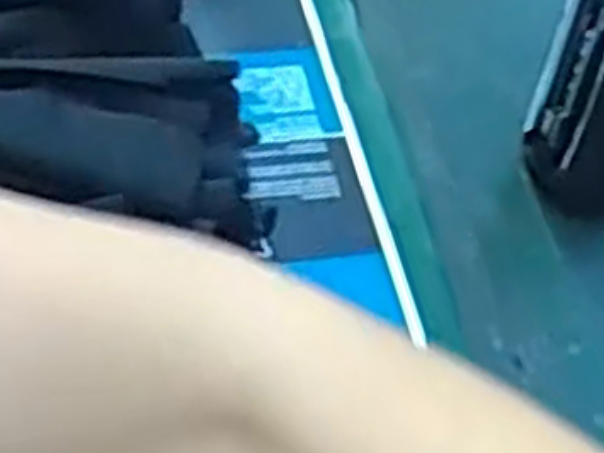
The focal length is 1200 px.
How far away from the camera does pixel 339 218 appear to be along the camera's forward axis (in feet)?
1.760

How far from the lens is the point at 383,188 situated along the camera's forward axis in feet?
1.798

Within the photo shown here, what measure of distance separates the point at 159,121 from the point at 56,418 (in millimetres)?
237

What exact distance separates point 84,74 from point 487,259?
0.697 ft

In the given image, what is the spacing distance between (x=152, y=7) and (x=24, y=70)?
0.268ft

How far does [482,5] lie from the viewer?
2.370 ft

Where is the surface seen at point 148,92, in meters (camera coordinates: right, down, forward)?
(-0.060, -0.052, 0.466)

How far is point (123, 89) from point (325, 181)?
0.121 metres

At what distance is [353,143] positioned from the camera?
0.562 metres

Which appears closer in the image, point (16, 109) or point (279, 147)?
point (16, 109)

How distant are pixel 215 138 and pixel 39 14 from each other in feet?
0.280

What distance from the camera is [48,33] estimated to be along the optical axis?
0.470 metres

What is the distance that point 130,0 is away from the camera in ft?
1.629

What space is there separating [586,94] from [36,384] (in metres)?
0.337

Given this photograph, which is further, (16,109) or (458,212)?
(458,212)

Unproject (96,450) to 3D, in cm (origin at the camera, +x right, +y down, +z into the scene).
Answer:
(-4.4, 4.7, 25.4)

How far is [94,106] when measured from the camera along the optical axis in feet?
1.502

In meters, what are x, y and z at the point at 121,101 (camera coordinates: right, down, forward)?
(-0.070, -0.049, 0.462)

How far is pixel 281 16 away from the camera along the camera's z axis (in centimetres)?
62.2

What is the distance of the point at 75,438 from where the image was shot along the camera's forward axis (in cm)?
25.0
